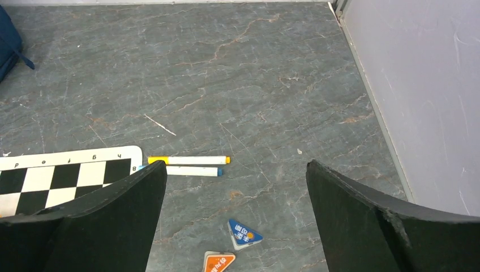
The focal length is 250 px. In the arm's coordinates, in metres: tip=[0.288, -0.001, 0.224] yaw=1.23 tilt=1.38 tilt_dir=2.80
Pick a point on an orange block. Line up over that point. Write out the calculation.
Orange block: at (217, 260)
Going straight down, the gripper lands at: (232, 221)
Offset right in the picture ≈ -0.018 m
Offset up in the picture ≈ -0.048 m
Picture right, in the arm's axes = (cos(yaw), sin(yaw)) = (cos(1.23), sin(1.23)) = (0.334, 0.942)
Picture up, in the arm's axes = (-sin(yaw), cos(yaw)) = (-0.942, 0.334)
Move = offset right * picture right + offset up * picture up = -0.018 * (0.334, 0.942) + (-0.048) * (-0.942, 0.334) = (0.039, -0.033) m
Goal = tip + move = (0.288, -0.001) + (0.039, -0.033) = (0.327, -0.034) m
Length of the move = sqrt(0.039^2 + (-0.033)^2) = 0.051 m
Already lined up (within 0.02 m)? 0.051 >= 0.02, so no
